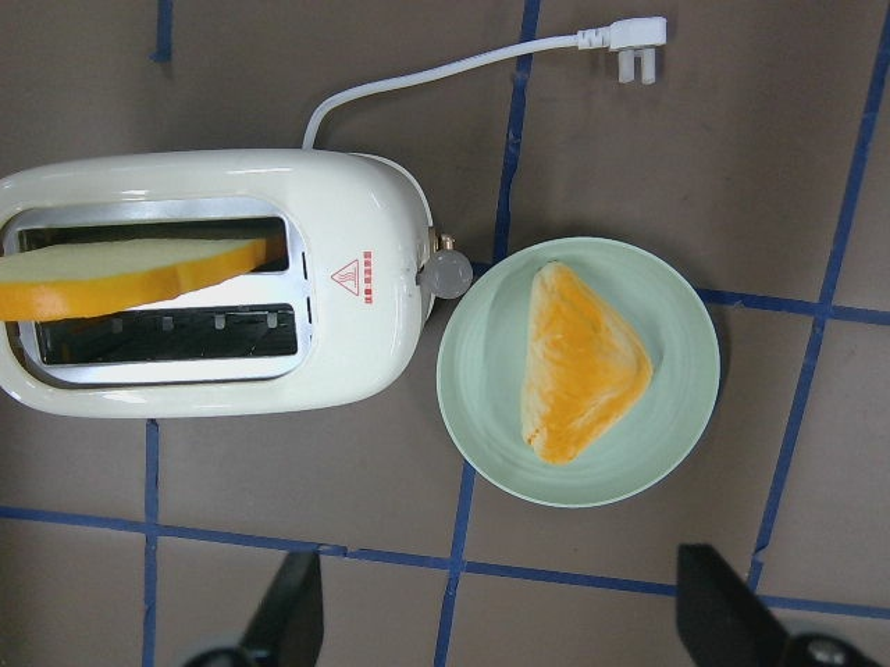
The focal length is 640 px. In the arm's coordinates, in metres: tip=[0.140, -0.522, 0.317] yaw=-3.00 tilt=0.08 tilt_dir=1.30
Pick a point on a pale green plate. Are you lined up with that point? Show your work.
Pale green plate: at (480, 368)
Spot straight below the gripper: (478, 344)
Error right in the image: about 0.000 m
Error up in the image: about -0.018 m
Image right, in the arm's axes = (cos(yaw), sin(yaw)) = (cos(-3.00), sin(-3.00)) = (-0.990, -0.141)
Image up, in the arm's axes = (-sin(yaw), cos(yaw)) = (0.141, -0.990)
Move = error right * image right + error up * image up = 0.000 * (-0.990, -0.141) + (-0.018) * (0.141, -0.990) = (-0.003, 0.018) m
New position = tip + move = (0.140, -0.522) + (-0.003, 0.018) = (0.137, -0.504) m
Length of the move = sqrt((-0.003)^2 + 0.018^2) = 0.018 m
Lined up (within 0.02 m)? 0.018 < 0.02, so yes
